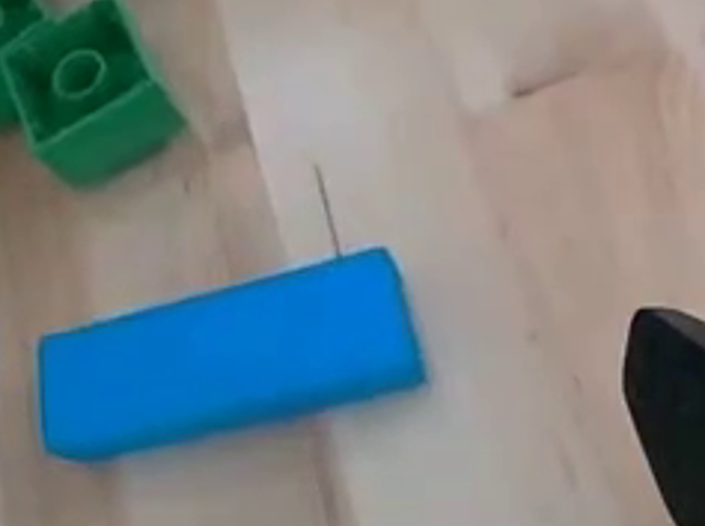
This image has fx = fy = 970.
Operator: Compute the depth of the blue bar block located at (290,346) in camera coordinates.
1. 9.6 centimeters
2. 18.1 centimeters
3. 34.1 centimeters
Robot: 2. 18.1 centimeters
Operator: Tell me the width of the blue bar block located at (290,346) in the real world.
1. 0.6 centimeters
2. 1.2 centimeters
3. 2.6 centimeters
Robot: 3. 2.6 centimeters
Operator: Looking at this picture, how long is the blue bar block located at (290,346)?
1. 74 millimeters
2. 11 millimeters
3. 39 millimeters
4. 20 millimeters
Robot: 1. 74 millimeters
